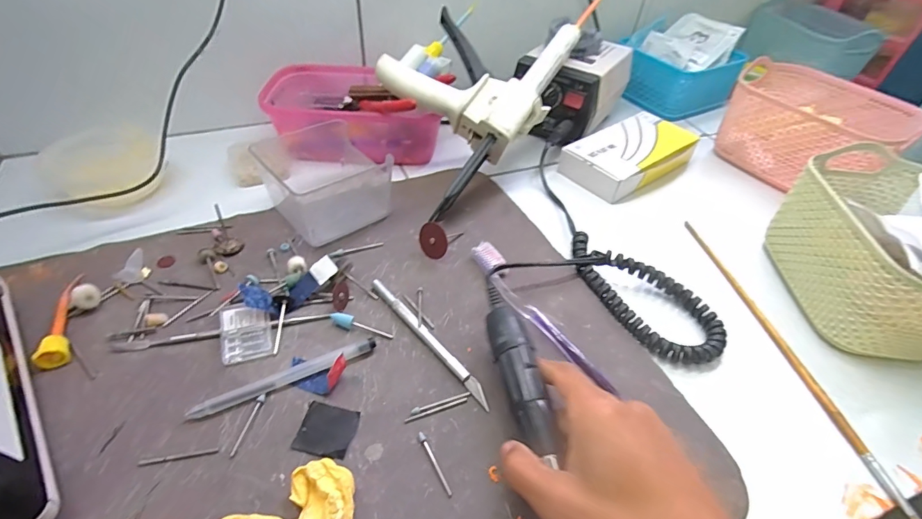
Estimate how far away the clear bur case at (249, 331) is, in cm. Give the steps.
Edges: (242, 304), (242, 363)
Physical span across the line of sight ≈ 4.3 cm
Apparent span = 363 - 304 = 59 px
Focal length ≈ 430 px
Depth = focal length * physical span / apparent span = 430 * 4.3 / 59 = 31.3 cm
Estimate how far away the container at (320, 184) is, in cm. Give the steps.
Edges: (275, 208), (390, 156)
Physical span across the line of sight ≈ 12.0 cm
Apparent span = sqrt((390 - 275)^2 + (208 - 156)^2) = 126 px
Depth = focal length * physical span / apparent span = 430 * 12.0 / 126 = 41.0 cm
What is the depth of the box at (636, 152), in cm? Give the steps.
Edges: (574, 182), (688, 129)
Physical span across the line of sight ≈ 14.1 cm
Apparent span = sqrt((688 - 574)^2 + (182 - 129)^2) = 126 px
Depth = focal length * physical span / apparent span = 430 * 14.1 / 126 = 48.1 cm
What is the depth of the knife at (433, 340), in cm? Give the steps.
Edges: (373, 280), (487, 402)
Physical span across the line of sight ≈ 12.4 cm
Apparent span = sqrt((487 - 373)^2 + (402 - 280)^2) = 167 px
Depth = focal length * physical span / apparent span = 430 * 12.4 / 167 = 31.9 cm
